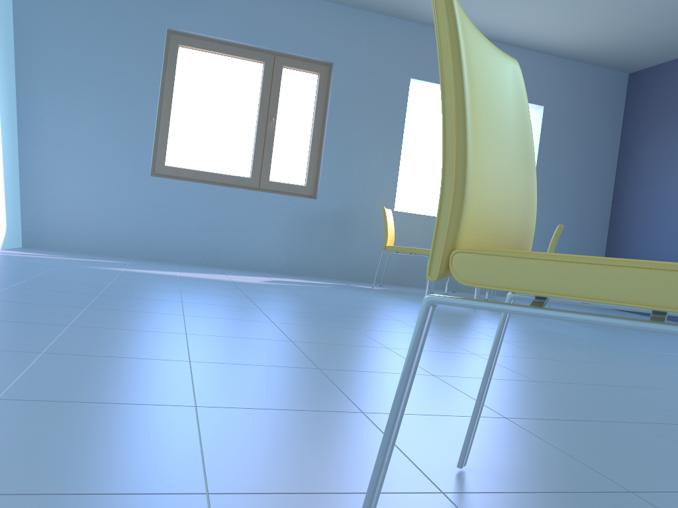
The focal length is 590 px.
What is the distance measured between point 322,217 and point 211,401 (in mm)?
4243

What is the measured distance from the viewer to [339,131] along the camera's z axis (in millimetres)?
5410

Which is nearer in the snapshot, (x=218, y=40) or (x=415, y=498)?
(x=415, y=498)

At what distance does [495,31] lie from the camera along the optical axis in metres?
5.53

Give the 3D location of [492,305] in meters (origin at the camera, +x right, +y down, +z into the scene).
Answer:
(0.16, 0.06, 0.62)

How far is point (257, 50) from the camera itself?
5.24 meters

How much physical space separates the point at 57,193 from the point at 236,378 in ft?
13.2

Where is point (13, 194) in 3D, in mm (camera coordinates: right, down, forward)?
(-2507, -456, 4523)

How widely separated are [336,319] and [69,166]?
3.19 metres

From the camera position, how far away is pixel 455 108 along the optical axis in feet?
2.19

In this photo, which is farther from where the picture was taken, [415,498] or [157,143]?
[157,143]

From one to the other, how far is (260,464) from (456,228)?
51cm

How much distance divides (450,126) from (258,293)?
2.85 meters

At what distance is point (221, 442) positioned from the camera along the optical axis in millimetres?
992

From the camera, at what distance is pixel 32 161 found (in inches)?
186

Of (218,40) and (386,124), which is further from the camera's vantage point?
(386,124)

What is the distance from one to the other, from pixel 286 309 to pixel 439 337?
756 millimetres

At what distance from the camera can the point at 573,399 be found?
64.9 inches

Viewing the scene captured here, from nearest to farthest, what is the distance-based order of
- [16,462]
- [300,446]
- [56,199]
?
1. [16,462]
2. [300,446]
3. [56,199]

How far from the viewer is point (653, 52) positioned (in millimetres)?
5575

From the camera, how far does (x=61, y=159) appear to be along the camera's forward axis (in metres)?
4.78

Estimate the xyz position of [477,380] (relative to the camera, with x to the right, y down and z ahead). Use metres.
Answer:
(0.41, 0.38, 1.75)

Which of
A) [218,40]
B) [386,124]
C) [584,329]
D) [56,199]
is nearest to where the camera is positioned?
[584,329]
